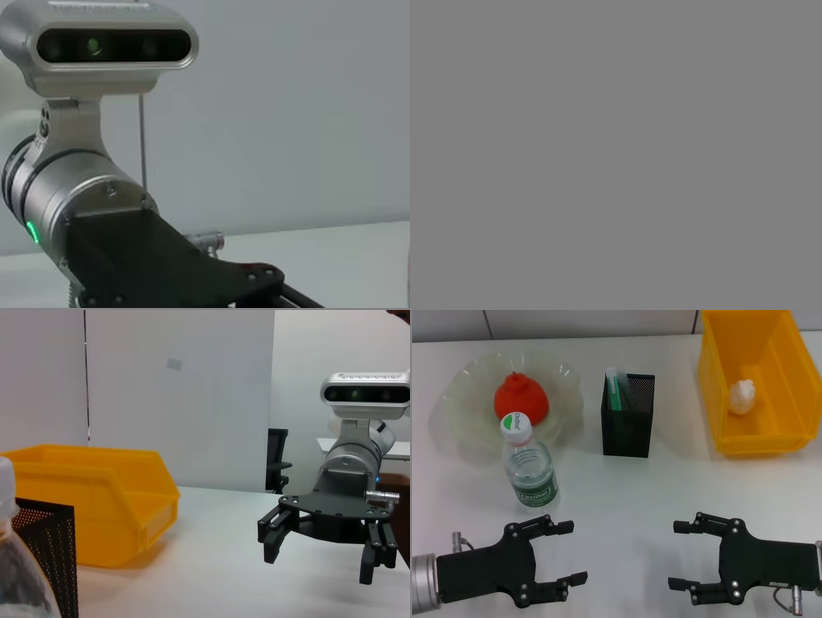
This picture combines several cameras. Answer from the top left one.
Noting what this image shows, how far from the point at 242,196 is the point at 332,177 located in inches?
4.00

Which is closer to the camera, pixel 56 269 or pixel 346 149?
pixel 56 269

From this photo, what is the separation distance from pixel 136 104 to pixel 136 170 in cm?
6.8

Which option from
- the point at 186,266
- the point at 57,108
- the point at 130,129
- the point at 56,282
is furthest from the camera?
the point at 130,129

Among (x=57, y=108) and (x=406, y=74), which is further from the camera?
(x=406, y=74)

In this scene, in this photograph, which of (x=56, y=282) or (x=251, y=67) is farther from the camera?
(x=251, y=67)

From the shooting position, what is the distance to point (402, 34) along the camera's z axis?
91.5 centimetres

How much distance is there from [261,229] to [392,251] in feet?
0.503

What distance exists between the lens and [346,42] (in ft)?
2.956

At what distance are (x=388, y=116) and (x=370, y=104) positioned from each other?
26 millimetres

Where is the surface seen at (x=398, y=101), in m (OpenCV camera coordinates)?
(0.209, -0.057, 0.924)

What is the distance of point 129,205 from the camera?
41.5cm

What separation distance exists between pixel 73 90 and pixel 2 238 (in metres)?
0.459

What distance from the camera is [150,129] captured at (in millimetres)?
867

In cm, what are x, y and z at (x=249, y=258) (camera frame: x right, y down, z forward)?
(4.2, 9.8, 79.0)

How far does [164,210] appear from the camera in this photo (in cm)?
88.1

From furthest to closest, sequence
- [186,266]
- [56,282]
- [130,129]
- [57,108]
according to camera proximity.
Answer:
[130,129], [56,282], [57,108], [186,266]

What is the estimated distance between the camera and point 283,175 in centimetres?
90.5

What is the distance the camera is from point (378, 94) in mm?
918

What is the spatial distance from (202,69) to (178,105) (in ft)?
0.146

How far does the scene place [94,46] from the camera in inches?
15.40

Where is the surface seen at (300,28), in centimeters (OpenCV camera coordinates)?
(9.9, -13.0, 88.7)

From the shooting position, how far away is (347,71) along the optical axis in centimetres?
90.6
